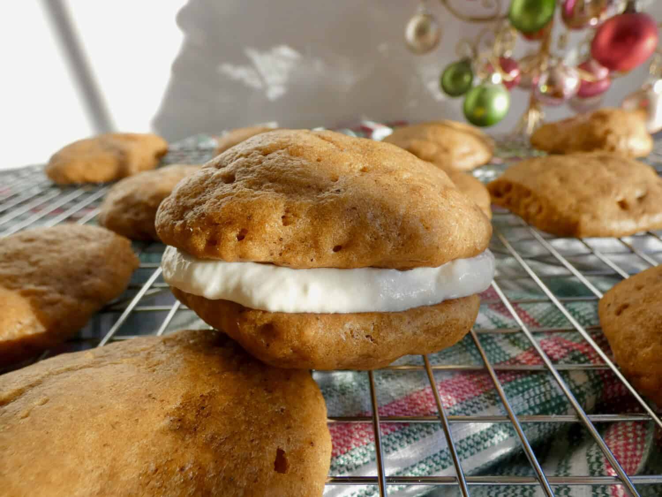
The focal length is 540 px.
<question>Okay, how far behind the gingerbread whoopie pie at (325, 249) does the silver ball ornament at (422, 33) sit? A rough figure will do. Answer in a sentence.</question>
<answer>The camera's distance to the silver ball ornament at (422, 33) is greater than its distance to the gingerbread whoopie pie at (325, 249) by 20 cm.</answer>
<question>Okay, how far behind the round brown cookie at (322, 206) does the green ball ornament at (487, 104) sit? A rough figure will do. Answer in a sentence.</question>
<answer>The camera's distance to the green ball ornament at (487, 104) is greater than its distance to the round brown cookie at (322, 206) by 14 cm.</answer>
<question>Okay, how far behind the bottom cookie half at (338, 332) does pixel (347, 15) sit? A rough figure will do. Answer in a sentence.</question>
<answer>The camera's distance to pixel (347, 15) is greater than its distance to the bottom cookie half at (338, 332) by 26 cm.</answer>
<question>Okay, how far behind pixel (269, 410) does pixel (464, 70) sit? A rough figure will do. Answer in a sentence.</question>
<answer>The camera's distance to pixel (464, 70) is greater than its distance to pixel (269, 410) by 18 cm.</answer>
